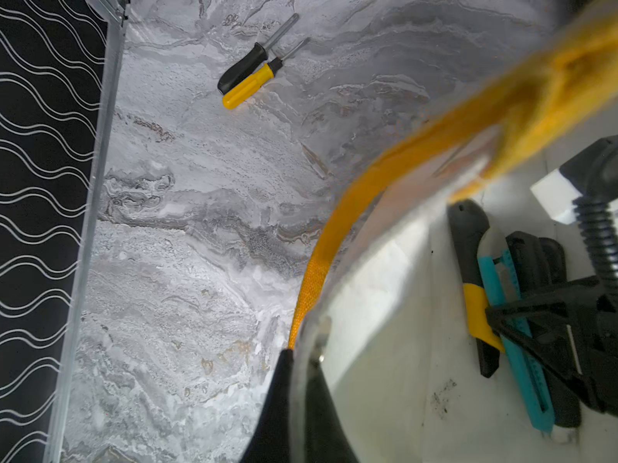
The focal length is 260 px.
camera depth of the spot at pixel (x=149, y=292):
12.5 in
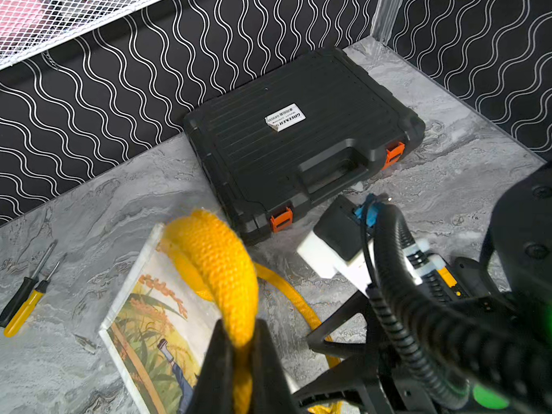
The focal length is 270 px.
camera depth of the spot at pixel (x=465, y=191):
19.9 in
